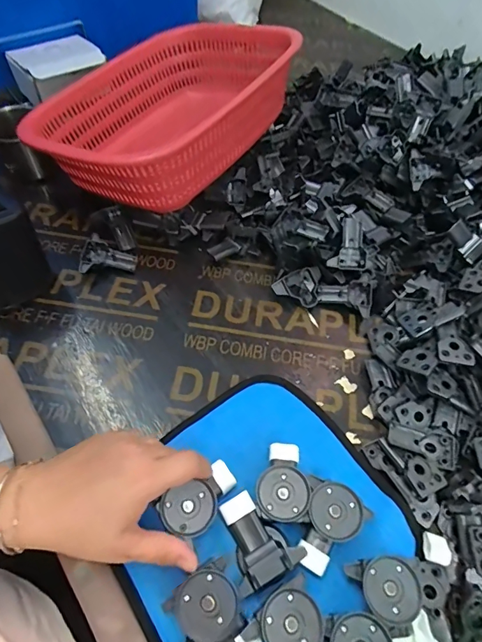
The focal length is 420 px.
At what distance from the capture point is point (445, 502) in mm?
353

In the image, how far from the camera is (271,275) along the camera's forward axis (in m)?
0.49

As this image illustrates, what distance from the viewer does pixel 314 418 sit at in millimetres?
405

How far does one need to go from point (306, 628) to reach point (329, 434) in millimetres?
155

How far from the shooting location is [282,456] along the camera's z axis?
14.38 inches

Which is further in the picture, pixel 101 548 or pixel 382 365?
pixel 382 365

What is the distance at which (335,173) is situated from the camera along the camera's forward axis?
55.2 centimetres

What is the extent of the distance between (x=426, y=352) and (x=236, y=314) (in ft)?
0.64

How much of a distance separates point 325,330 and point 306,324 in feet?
0.07

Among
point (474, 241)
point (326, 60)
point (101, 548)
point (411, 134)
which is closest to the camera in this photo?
point (101, 548)

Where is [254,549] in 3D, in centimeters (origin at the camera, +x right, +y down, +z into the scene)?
(1.0, 17.3, 31.7)

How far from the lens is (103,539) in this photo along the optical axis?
0.27 meters

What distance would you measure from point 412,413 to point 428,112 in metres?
0.39

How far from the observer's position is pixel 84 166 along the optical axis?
437mm

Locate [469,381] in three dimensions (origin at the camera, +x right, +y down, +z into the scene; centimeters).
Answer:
(22.1, 5.9, 40.7)

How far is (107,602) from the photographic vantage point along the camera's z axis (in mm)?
305

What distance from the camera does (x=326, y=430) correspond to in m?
0.40

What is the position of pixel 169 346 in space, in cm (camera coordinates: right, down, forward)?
(-7.3, 2.7, 43.2)

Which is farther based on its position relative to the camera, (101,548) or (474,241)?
(474,241)

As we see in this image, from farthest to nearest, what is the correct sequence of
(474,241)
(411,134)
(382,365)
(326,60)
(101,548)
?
(326,60)
(411,134)
(474,241)
(382,365)
(101,548)

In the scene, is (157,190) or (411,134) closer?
(157,190)

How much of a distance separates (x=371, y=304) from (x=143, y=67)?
457 millimetres

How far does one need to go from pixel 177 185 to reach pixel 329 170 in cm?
21.7
